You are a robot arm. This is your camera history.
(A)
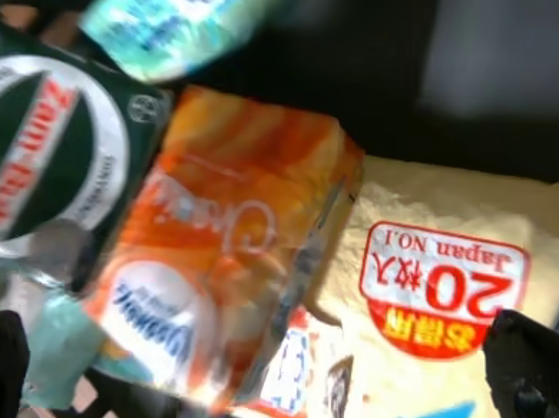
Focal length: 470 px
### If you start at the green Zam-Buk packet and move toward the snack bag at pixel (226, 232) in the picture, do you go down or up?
Down

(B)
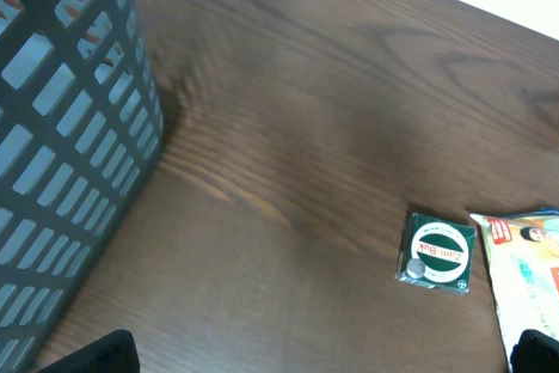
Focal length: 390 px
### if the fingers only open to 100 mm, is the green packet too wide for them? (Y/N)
N

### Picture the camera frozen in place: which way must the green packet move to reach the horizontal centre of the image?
Left

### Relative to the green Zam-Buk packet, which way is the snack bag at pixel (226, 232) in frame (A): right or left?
Right

